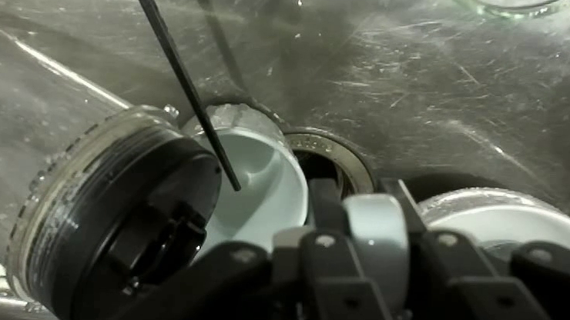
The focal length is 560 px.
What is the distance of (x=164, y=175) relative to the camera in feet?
0.732

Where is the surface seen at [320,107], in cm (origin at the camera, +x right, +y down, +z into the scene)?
(2.3, -3.4, 37.2)

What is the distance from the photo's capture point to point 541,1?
235 mm

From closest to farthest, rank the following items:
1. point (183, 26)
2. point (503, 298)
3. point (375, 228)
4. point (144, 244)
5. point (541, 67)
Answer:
point (503, 298), point (375, 228), point (144, 244), point (183, 26), point (541, 67)

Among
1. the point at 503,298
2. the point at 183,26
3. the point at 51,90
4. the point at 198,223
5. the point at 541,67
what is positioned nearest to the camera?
the point at 503,298

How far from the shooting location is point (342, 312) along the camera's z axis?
0.096 meters

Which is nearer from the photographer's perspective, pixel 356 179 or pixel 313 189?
pixel 313 189

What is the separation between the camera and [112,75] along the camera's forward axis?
0.355 m

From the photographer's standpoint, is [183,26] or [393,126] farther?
[393,126]

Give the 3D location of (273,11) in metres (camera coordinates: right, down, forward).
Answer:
(-0.007, -0.090, 0.344)

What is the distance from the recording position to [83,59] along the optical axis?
350 millimetres

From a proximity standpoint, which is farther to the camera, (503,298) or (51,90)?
(51,90)

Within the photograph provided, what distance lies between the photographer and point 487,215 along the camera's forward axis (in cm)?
35.0

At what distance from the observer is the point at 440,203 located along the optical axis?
36.4cm

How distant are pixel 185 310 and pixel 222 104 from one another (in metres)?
0.275

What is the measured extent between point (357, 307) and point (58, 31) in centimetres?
30.6

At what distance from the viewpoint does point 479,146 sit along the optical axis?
38.9cm

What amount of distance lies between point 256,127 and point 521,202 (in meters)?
0.170

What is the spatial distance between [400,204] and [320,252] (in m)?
0.034

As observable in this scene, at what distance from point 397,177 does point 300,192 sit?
0.348 ft

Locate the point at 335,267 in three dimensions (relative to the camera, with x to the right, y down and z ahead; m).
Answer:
(0.010, 0.022, 0.118)

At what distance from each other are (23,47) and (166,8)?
9.6 centimetres

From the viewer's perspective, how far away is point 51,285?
0.216 m
